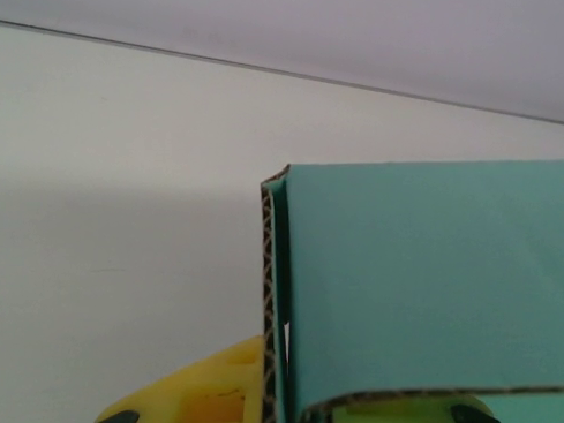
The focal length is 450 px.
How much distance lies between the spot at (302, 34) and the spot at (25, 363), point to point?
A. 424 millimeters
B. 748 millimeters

A

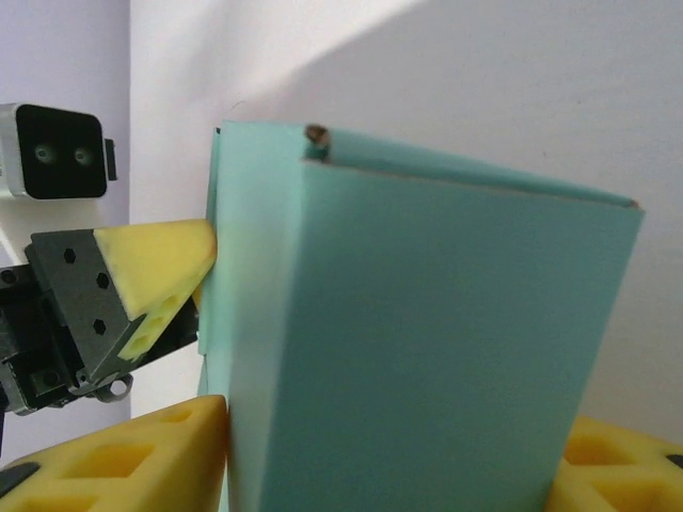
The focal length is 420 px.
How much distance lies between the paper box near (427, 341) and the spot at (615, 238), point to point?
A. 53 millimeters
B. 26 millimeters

B

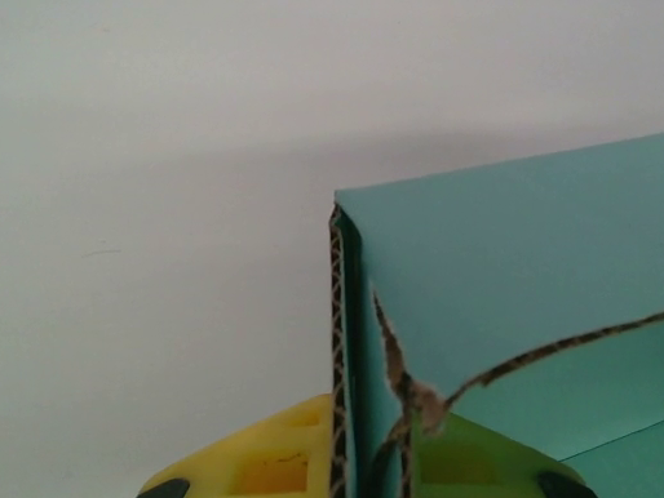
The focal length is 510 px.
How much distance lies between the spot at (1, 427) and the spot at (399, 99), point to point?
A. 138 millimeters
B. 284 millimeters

B

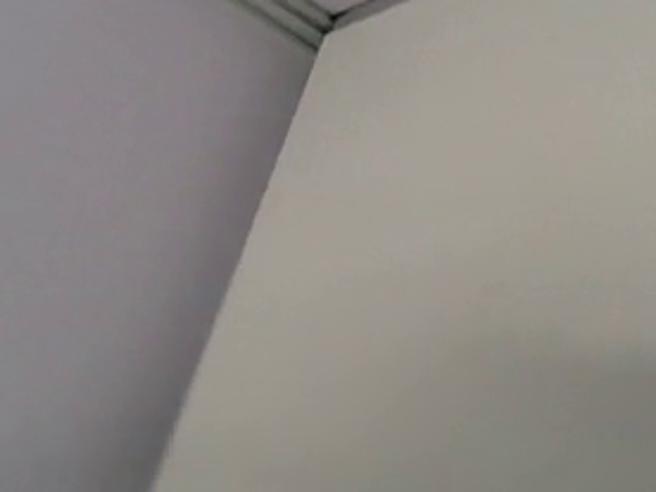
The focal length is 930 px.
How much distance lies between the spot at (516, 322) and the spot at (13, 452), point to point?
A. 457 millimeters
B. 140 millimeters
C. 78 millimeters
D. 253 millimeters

A

